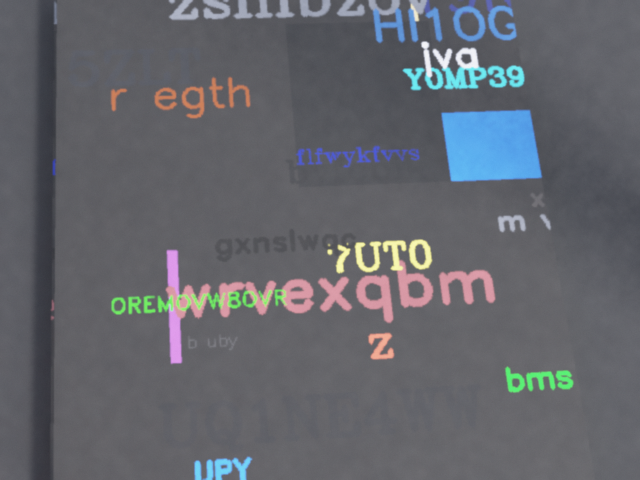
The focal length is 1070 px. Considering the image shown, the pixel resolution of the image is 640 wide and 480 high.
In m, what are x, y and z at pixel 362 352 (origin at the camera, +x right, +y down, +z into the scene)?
(0.013, 0.034, 0.326)

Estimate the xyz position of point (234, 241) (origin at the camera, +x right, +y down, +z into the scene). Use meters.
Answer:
(-0.027, 0.000, 0.336)

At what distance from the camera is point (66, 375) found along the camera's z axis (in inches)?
12.43

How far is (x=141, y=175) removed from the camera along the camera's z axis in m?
0.34

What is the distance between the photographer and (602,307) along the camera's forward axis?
34.9 centimetres

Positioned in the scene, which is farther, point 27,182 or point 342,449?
point 27,182

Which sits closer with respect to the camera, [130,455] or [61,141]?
[130,455]

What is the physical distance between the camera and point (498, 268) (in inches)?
13.42

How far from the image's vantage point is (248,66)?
36.1 centimetres

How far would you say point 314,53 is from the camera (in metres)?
0.36

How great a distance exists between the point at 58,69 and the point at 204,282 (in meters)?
0.09

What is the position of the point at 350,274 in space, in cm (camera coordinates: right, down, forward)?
(1.0, 1.1, 33.6)

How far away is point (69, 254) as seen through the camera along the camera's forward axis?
0.33 meters

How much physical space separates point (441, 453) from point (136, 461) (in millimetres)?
89

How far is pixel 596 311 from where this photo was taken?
0.35 meters

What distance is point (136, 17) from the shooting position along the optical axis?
14.33 inches

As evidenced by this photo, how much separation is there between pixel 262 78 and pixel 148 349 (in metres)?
0.10

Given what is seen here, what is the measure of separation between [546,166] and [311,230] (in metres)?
0.09

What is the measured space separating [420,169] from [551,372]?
78mm

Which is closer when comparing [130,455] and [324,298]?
[130,455]

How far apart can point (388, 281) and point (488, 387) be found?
0.04m
